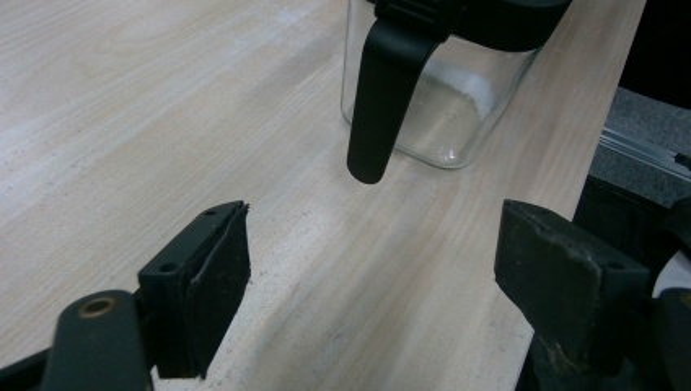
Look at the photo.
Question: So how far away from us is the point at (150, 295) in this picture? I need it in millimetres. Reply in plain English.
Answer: The z-distance from the camera to the point at (150, 295) is 62 millimetres.

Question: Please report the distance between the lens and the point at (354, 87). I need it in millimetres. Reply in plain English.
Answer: The depth of the point at (354, 87) is 160 millimetres.

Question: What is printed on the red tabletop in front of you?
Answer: The tabletop is not red but pale wood, and I see only wood grain on it, no printing.

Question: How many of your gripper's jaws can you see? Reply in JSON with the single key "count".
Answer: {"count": 2}

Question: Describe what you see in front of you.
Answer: I'm looking down at a light wood-grain tabletop, with my two dark gripper jaws at the lower left and lower right. Near the top is a clear container with black parts on top and a long black piece pointing down towards me. The table's edge runs down the right side, with a dark area and some grey surface beyond it.

